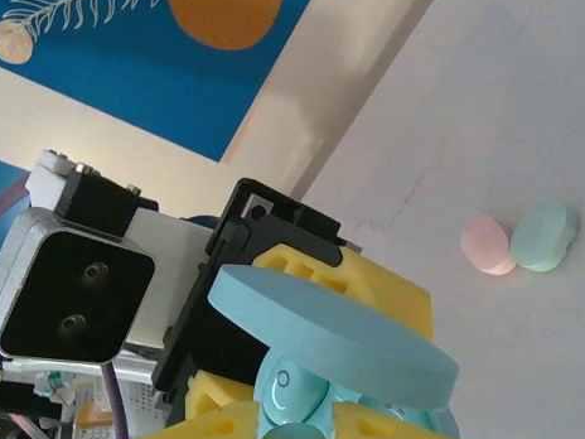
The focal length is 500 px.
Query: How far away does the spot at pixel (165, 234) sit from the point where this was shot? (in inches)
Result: 7.3 inches
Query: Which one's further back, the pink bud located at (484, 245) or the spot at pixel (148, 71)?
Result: the spot at pixel (148, 71)
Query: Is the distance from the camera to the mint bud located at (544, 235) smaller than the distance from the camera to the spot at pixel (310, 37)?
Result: yes
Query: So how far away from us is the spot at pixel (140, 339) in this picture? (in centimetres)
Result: 18.9 centimetres
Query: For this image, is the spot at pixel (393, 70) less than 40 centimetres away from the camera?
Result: no
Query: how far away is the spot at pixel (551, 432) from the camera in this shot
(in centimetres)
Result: 36.0 centimetres
